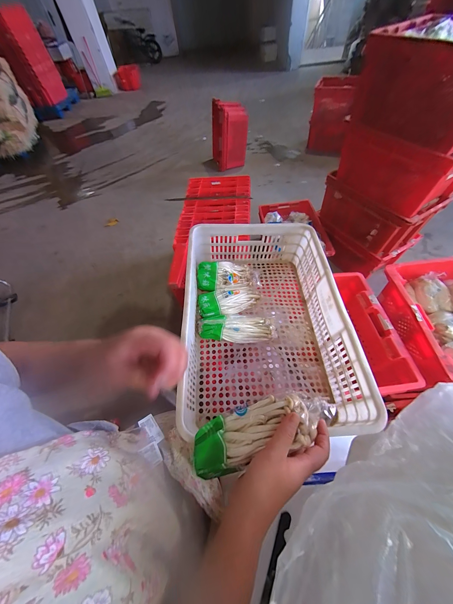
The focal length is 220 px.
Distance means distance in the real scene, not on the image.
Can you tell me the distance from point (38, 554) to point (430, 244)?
248.3 cm

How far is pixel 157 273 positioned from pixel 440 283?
1854mm

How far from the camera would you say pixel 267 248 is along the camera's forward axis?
0.78 metres

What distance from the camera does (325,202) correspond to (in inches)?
60.01

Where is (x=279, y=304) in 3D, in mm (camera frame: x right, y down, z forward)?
(179, 7, 722)

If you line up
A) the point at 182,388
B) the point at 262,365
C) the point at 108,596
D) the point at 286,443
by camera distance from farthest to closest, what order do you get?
the point at 262,365, the point at 182,388, the point at 286,443, the point at 108,596

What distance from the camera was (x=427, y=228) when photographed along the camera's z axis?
6.152ft

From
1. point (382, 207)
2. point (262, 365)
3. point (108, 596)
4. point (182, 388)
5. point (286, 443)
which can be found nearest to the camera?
point (108, 596)

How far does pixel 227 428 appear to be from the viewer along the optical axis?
11.99 inches

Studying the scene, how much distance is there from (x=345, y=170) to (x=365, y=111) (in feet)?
0.94

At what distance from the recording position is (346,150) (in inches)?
49.37

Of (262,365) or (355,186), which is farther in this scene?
(355,186)

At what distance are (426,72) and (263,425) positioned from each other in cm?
137.2

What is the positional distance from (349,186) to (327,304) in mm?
1169

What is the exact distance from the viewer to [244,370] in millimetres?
596

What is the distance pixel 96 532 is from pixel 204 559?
0.567 feet

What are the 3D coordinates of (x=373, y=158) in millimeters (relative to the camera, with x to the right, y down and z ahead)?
(795, -773, 1160)

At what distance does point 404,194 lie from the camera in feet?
3.66

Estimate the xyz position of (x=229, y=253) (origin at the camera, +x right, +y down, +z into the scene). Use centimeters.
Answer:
(1.2, -17.8, 79.3)

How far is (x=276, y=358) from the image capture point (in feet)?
2.00

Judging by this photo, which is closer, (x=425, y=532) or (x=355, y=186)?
(x=425, y=532)

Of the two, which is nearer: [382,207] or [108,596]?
[108,596]

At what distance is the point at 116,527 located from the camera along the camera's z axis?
0.17 metres
